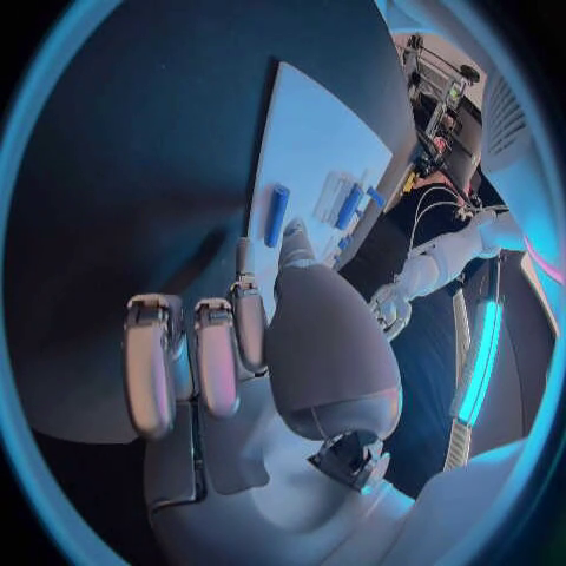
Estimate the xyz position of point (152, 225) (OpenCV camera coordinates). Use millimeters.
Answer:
(-77, -27, 76)

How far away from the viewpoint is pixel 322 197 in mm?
194

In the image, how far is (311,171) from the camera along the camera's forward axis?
0.148m

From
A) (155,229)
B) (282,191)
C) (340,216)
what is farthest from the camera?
(340,216)

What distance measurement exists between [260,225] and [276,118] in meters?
0.078

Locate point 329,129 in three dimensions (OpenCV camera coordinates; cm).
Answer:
(4.9, -12.0, 12.4)

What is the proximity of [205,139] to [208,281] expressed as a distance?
0.325ft

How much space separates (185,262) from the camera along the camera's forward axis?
4.34 inches

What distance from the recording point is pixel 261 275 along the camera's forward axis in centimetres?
20.6

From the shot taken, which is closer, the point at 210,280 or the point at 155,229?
the point at 155,229

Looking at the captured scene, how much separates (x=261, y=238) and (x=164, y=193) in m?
0.100

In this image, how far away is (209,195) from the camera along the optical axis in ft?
0.308

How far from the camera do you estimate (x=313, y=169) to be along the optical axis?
14.7 cm

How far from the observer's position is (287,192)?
0.395ft

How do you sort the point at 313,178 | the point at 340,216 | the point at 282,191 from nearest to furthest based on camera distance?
the point at 282,191, the point at 313,178, the point at 340,216

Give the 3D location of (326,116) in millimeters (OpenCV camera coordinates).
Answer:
(43, -120, 110)

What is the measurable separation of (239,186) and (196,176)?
0.115 ft

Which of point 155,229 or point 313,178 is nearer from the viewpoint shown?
point 155,229

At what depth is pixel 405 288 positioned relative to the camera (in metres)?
0.345

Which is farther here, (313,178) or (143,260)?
(313,178)

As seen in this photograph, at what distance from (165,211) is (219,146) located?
4.5cm

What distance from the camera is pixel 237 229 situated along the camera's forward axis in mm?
132

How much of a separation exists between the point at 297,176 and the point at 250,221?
0.058 meters
